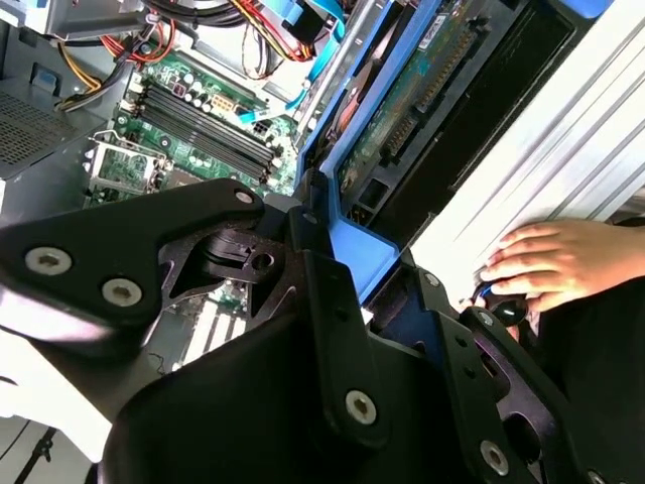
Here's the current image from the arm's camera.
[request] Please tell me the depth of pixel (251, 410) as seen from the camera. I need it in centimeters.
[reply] Approximately 6.3 cm
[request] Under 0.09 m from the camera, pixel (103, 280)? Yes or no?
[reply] Yes
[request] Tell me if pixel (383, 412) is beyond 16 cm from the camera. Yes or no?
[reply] No
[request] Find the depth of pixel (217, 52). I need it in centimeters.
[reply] Approximately 36.2 cm
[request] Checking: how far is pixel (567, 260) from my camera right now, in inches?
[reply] Approximately 16.7 in
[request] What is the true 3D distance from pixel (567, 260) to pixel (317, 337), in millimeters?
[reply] Approximately 440 mm
